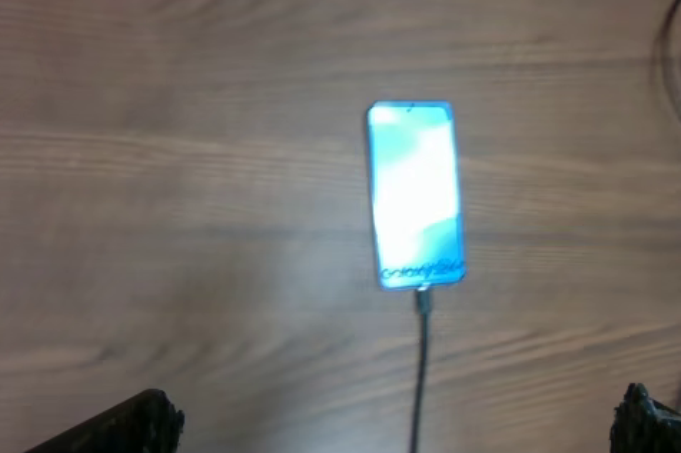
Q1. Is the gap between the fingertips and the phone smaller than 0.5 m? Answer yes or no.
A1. Yes

